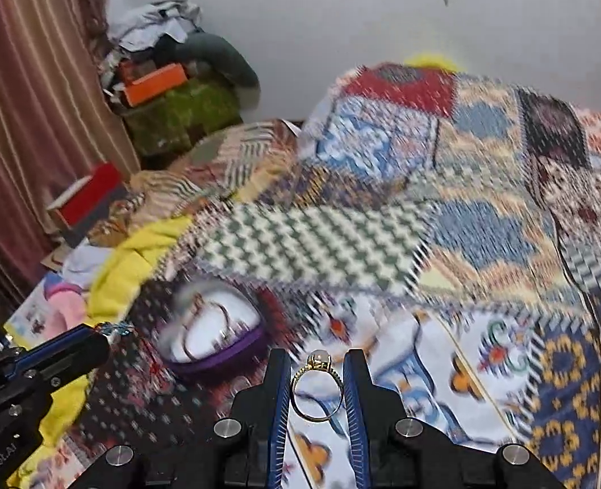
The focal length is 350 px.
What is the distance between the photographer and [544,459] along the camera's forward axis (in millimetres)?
164

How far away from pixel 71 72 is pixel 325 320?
6.129ft

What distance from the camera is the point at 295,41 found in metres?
1.45

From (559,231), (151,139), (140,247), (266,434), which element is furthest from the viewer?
(151,139)

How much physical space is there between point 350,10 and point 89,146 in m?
1.41

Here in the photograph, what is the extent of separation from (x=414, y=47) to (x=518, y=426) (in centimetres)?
144.7

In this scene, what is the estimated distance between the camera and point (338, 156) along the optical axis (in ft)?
1.92

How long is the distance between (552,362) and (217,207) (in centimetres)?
45.8

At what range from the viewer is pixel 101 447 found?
0.26 m

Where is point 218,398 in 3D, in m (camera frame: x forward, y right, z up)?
(0.270, -0.070, -0.128)

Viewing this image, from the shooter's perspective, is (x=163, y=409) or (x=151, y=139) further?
(x=151, y=139)

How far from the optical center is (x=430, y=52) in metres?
1.22

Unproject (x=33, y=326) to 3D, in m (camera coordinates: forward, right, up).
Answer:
(0.699, -0.695, -0.193)

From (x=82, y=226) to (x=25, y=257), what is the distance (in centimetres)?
64.2

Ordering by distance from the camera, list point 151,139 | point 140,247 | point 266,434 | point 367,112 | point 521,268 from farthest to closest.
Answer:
point 151,139
point 367,112
point 140,247
point 521,268
point 266,434

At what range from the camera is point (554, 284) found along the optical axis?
0.920 feet

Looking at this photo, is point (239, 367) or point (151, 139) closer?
point (239, 367)

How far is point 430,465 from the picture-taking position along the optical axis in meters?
0.06

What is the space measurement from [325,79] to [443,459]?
168.3cm

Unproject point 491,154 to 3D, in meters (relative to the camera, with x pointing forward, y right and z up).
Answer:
(0.536, 0.329, 0.163)

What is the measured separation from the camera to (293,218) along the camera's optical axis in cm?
41.4

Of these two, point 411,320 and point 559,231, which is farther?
point 559,231

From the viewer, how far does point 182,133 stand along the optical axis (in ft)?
4.92
